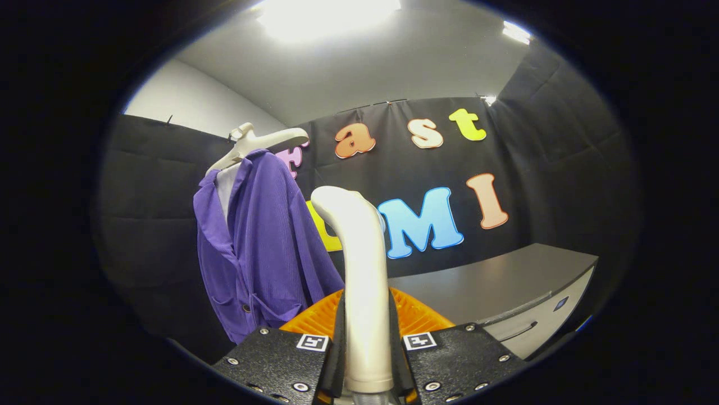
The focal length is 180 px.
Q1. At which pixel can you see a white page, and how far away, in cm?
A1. I don't see any white page in this image.

Q2. Which is nearest the camera out of the point at 249,186 and the point at 349,92?
A2. Should be the point at 249,186.

Q3. Which is the closer of the two, the point at 437,90 or the point at 254,283?
A3. The closer one is the point at 254,283.

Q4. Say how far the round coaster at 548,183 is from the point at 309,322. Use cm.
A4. I don't see a round coaster.

Q5. Give the pixel coordinates of the purple jacket.
A5. 264,253

